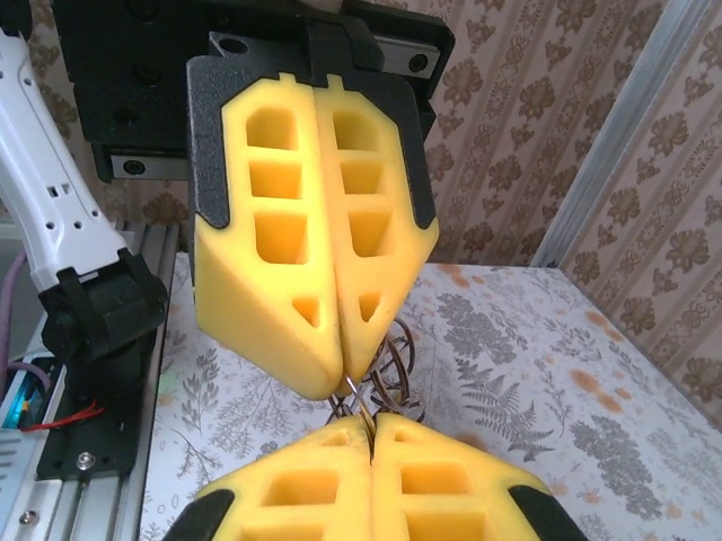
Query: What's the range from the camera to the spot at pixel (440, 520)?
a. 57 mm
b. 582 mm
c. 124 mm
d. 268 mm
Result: a.
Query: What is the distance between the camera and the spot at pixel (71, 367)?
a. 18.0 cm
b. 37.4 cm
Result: b.
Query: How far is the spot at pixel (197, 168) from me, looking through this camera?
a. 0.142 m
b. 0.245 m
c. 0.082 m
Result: c.
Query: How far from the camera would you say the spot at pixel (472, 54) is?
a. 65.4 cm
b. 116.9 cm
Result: a.
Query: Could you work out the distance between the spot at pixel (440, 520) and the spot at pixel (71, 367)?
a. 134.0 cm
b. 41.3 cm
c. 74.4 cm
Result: b.
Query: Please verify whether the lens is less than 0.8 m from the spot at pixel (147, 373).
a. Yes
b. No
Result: a.
